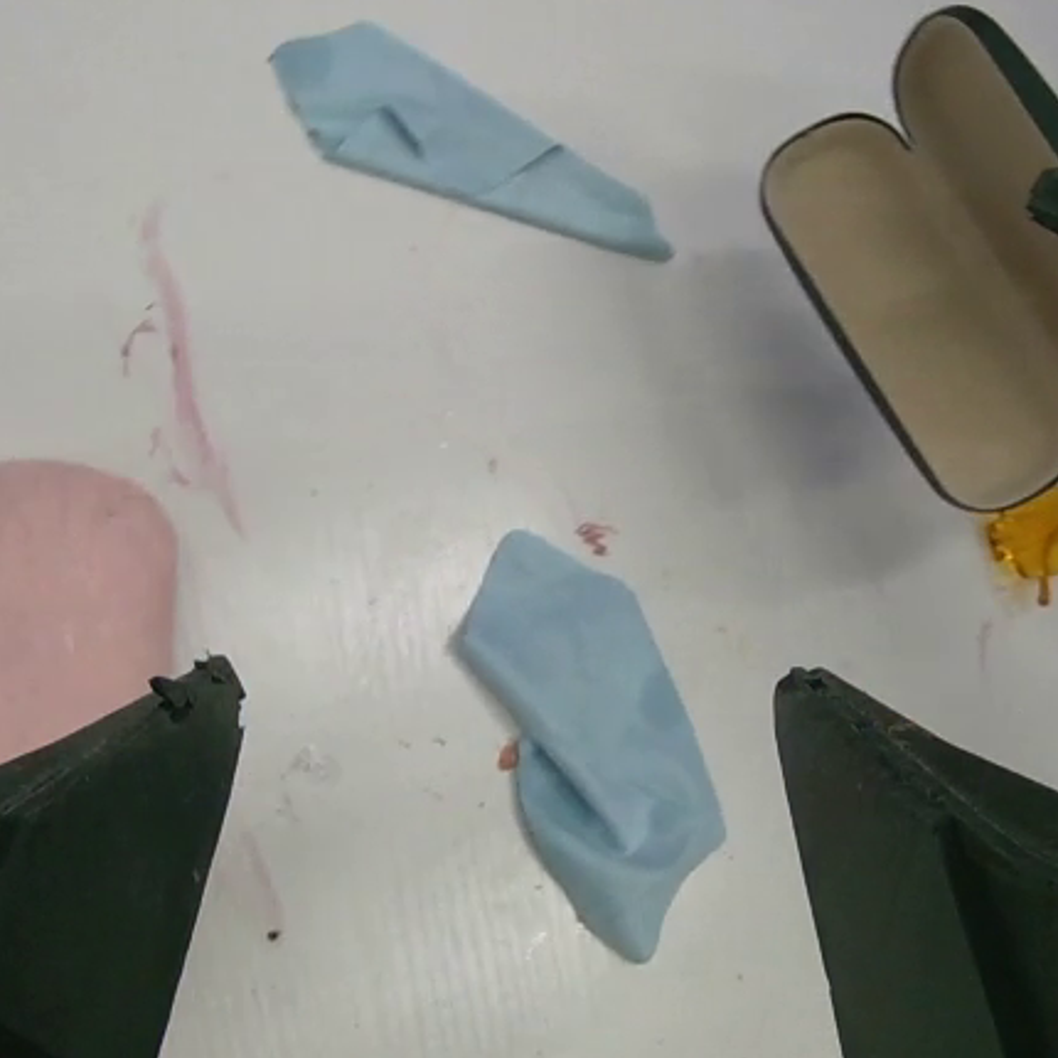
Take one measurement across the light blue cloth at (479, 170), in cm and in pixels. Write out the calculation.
Actual size ~ 14.8 cm
Endpoints: (280, 47), (604, 248)
Size in the image = sqrt((604 - 280)**2 + (248 - 47)**2) = 381 px
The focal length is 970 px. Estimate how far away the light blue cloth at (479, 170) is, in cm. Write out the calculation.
Depth = focal length * actual size / size in the image = 970 * 14.8 / 381 = 37.7 cm
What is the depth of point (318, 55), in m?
0.364
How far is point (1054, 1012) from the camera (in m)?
0.070
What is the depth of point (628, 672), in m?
0.373
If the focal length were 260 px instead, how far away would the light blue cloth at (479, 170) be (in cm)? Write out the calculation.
Depth = focal length * actual size / size in the image = 260 * 14.8 / 381 = 10.1 cm
